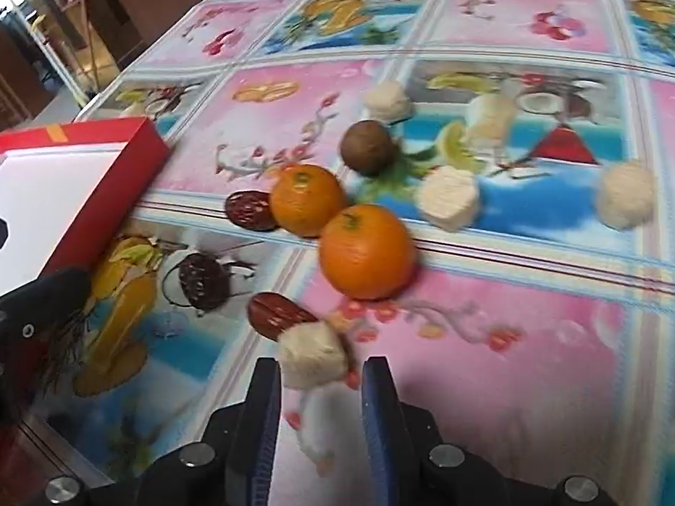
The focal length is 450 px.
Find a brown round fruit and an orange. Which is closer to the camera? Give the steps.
Brown round fruit: at (369, 147), depth ~ 19.5 cm
Orange: at (369, 255), depth ~ 14.8 cm
Comparison: 14.8 < 19.5
Closer: orange
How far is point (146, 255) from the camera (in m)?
0.227
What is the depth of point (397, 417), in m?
0.090
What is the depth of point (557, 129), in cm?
18.7
